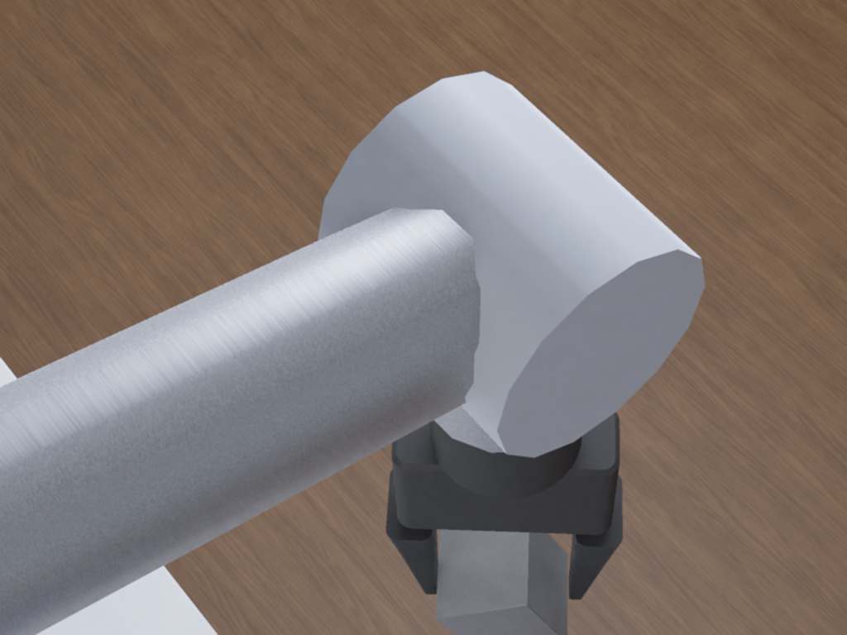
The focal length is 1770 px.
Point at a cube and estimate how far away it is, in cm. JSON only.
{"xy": [501, 583], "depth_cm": 78.1}
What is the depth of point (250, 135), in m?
2.324
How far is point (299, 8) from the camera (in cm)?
245.6
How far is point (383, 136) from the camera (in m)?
0.573
